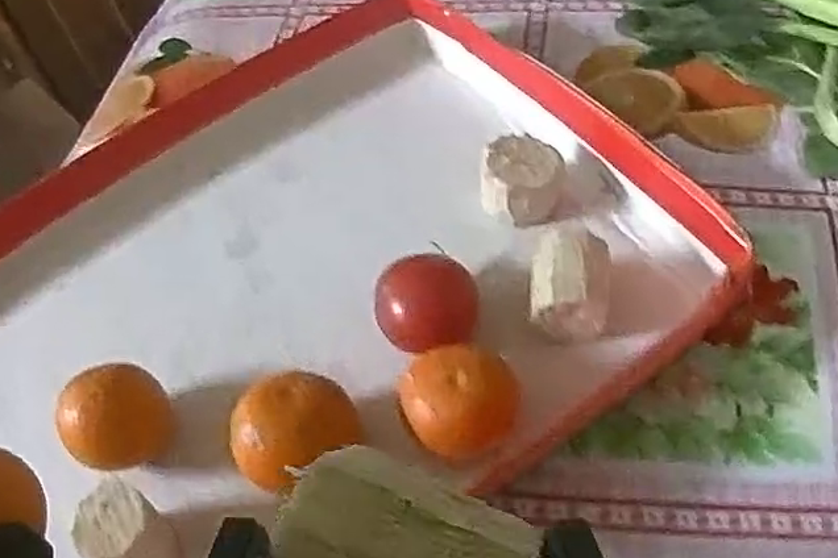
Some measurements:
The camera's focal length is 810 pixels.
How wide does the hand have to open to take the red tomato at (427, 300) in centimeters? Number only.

3.0

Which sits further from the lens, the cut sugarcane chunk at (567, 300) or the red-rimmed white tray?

red-rimmed white tray

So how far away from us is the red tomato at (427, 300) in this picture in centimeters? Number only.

23.2

